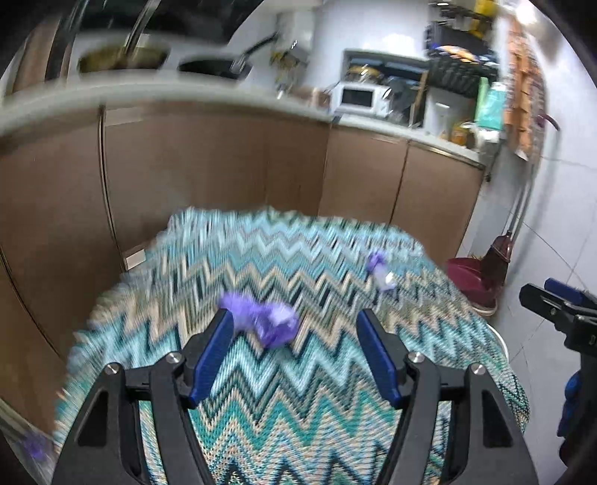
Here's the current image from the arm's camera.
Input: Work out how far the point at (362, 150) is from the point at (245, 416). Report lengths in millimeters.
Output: ~1272 millimeters
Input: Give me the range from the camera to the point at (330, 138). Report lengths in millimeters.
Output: ~1191 millimeters
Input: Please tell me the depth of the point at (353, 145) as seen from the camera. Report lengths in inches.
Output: ~45.3 inches
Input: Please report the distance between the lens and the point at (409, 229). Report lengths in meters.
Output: ~1.197 meters
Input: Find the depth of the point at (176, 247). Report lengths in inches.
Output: ~15.4 inches
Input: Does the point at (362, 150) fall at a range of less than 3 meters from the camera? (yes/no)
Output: Yes
